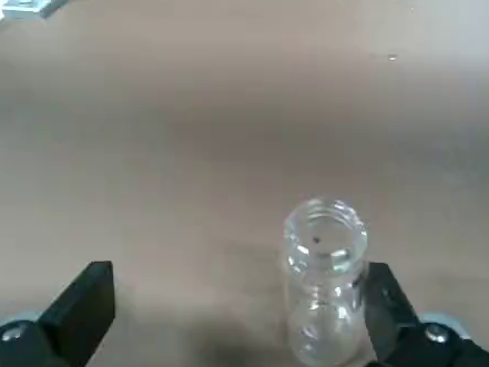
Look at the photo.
How far left/right, up/down and in/out from the fingertips is the vial? Say it as you would aloud. Right three centimetres, down zero centimetres and back one centimetre.
